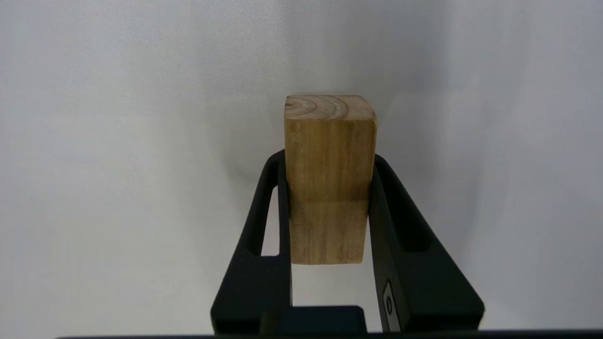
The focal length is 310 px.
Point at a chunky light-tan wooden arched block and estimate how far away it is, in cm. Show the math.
Location: (330, 179)
Endpoints: (287, 180), (371, 180)
Size in pixels = 371 - 287 = 84 px
Real size ≈ 2.9 cm
Depth = focal length * real size / size in pixels = 310 * 2.9 / 84 = 10.7 cm
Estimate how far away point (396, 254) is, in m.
0.08
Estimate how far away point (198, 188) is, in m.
0.14
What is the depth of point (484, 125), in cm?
12.9
